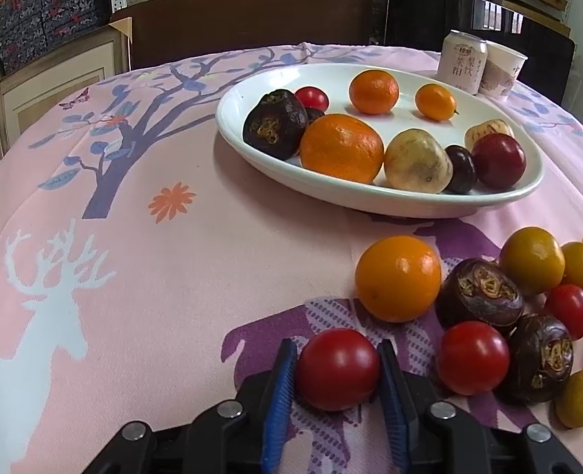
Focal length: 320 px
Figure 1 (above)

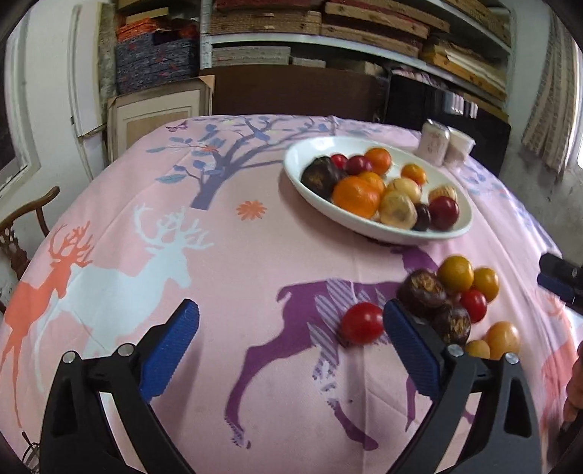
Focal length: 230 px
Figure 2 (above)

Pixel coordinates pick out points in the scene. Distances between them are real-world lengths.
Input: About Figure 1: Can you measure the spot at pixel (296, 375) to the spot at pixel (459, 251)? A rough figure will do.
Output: 5 inches
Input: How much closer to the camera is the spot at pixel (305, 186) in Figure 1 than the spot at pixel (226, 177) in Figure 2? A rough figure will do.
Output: 5 inches
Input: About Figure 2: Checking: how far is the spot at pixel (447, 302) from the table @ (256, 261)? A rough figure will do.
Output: 7 inches
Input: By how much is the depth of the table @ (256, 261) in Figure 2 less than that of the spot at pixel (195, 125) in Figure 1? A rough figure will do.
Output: 3 inches
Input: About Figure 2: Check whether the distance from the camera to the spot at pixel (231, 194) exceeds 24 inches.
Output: No
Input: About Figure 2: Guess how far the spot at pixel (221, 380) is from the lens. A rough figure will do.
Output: 5 inches
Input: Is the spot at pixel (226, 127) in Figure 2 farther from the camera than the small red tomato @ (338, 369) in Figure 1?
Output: Yes
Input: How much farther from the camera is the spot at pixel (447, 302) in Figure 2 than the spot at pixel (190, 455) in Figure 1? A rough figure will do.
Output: 4 inches
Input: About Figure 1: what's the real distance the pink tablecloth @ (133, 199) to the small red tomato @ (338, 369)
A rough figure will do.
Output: 7 inches
